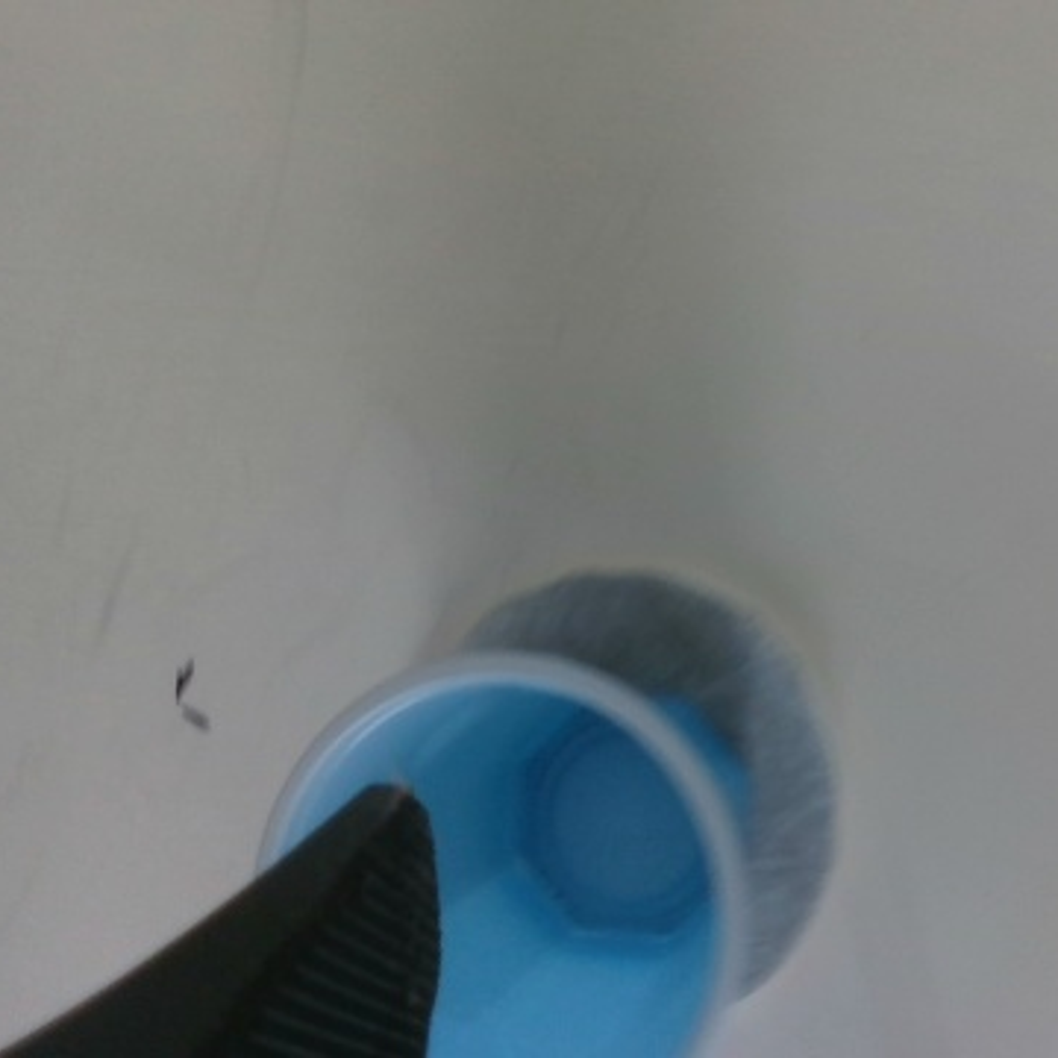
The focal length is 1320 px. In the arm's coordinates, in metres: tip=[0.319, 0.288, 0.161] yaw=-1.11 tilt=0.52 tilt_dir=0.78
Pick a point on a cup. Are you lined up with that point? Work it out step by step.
Cup: pixel (545, 853)
Going straight down, the gripper lands at: (875, 804)
Offset right in the picture ≈ -0.065 m
Offset up in the picture ≈ -0.010 m
Picture right, in the arm's axes = (cos(yaw), sin(yaw)) = (cos(-1.11), sin(-1.11)) = (0.445, -0.896)
Picture up, in the arm's axes = (-sin(yaw), cos(yaw)) = (0.896, 0.445)
Move = offset right * picture right + offset up * picture up = -0.065 * (0.445, -0.896) + (-0.010) * (0.896, 0.445) = (-0.038, 0.054) m
Goal = tip + move = (0.319, 0.288) + (-0.038, 0.054) = (0.281, 0.342) m
Length of the move = sqrt((-0.038)^2 + 0.054^2) = 0.066 m
Lined up (within 0.02 m)? 0.066 >= 0.02, so no
